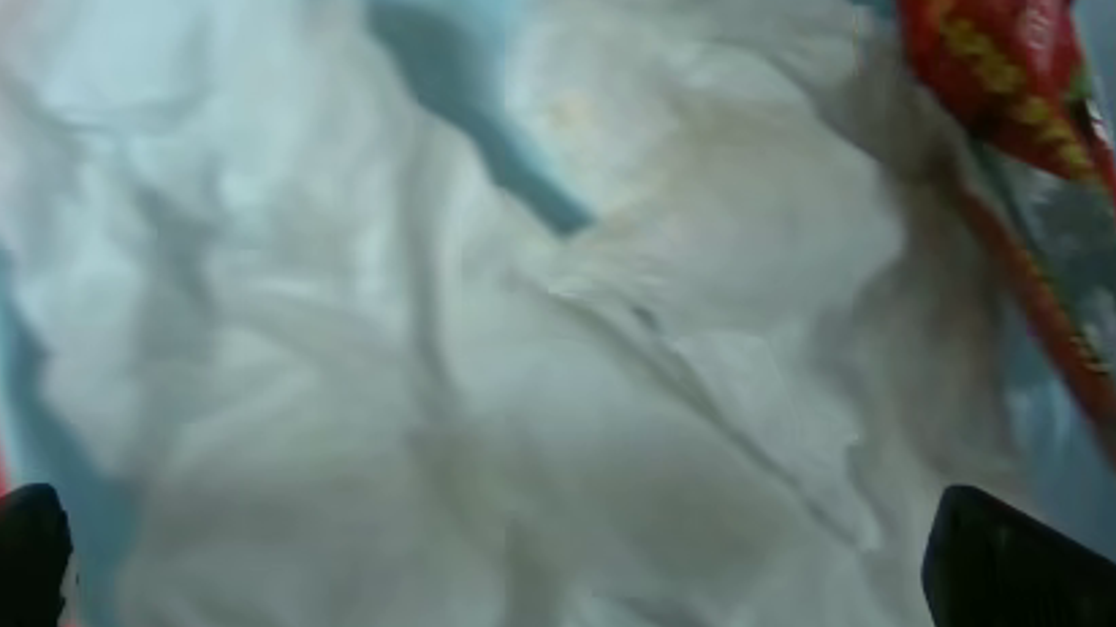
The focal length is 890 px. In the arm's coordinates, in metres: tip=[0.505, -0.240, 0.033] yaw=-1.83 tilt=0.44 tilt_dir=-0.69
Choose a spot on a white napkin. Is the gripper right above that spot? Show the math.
White napkin: at (533, 465)
Where the gripper would land: (456, 442)
Gap right in the picture ≈ 0.011 m
Gap up in the picture ≈ -0.004 m
Picture right, in the arm's axes = (cos(yaw), sin(yaw)) = (cos(-1.83), sin(-1.83)) = (-0.256, -0.967)
Picture up, in the arm's axes = (-sin(yaw), cos(yaw)) = (0.967, -0.256)
Move = gap right × picture right + gap up × picture up = 0.011 × (-0.256, -0.967) + (-0.004) × (0.967, -0.256) = (-0.007, -0.010) m
New position = tip + move = (0.505, -0.240) + (-0.007, -0.010) = (0.498, -0.250) m
Distance to move = √((-0.007)² + (-0.010)²) = 0.012 m
Lined up (within 0.02 m)? 0.012 < 0.02, so yes
